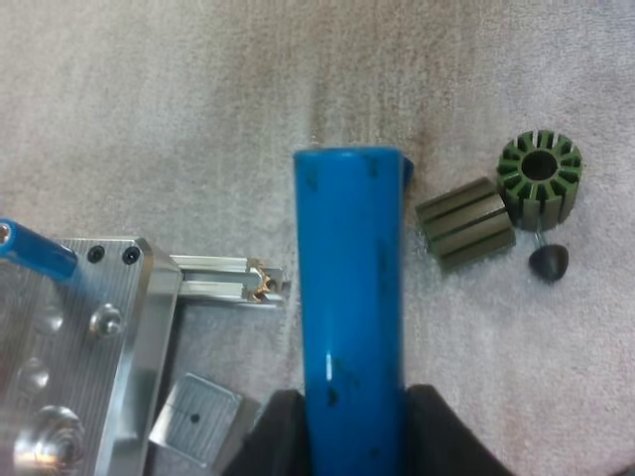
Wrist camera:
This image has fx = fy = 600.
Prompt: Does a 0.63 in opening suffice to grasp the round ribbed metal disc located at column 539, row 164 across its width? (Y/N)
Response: N

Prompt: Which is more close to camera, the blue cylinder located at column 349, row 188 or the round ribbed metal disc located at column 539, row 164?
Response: the blue cylinder

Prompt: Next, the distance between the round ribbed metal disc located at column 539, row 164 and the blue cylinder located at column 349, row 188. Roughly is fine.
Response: 10 in

